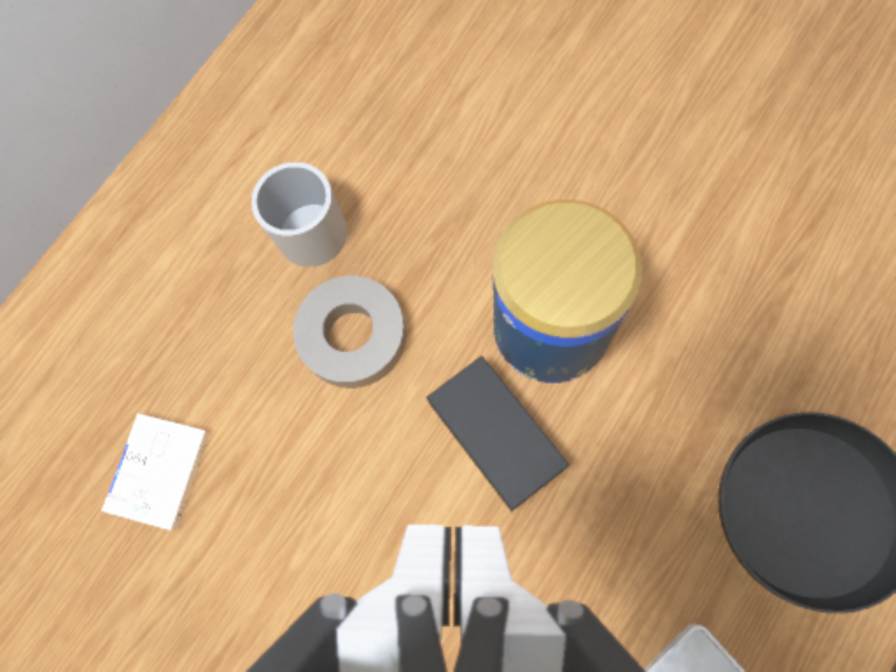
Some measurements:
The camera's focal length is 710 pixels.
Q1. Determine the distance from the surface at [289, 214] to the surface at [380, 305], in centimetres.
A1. About 10.1 centimetres

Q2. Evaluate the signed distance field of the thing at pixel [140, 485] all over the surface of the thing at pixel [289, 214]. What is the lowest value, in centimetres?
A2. About 12.3 centimetres

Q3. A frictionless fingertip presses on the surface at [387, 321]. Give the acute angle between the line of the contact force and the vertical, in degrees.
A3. About 0°

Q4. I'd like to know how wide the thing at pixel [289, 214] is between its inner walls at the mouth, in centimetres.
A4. About 4.3 centimetres

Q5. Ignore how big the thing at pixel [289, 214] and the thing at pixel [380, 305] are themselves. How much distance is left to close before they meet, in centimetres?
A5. About 2.0 centimetres

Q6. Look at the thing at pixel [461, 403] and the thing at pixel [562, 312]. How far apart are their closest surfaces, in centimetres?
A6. About 1.2 centimetres

